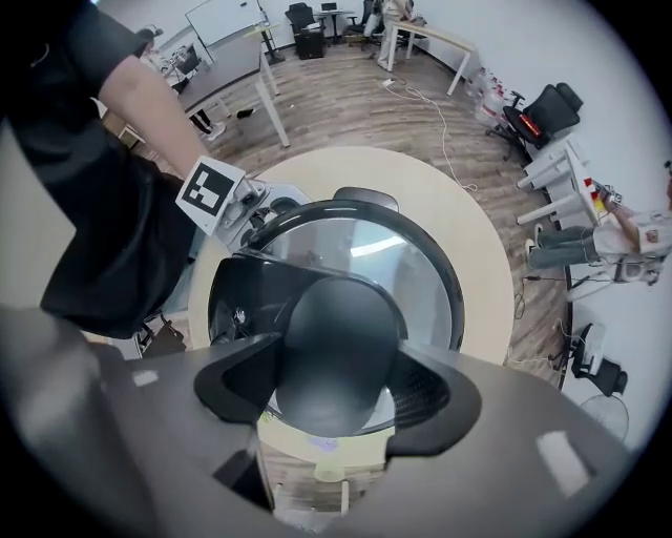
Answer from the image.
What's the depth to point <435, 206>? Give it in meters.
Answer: 0.373 meters
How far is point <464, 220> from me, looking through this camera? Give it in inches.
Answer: 14.3 inches
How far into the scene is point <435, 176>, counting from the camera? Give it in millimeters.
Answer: 381 millimeters
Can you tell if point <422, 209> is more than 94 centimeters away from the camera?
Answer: No
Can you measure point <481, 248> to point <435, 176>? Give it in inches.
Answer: 9.7 inches
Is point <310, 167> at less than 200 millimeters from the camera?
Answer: No
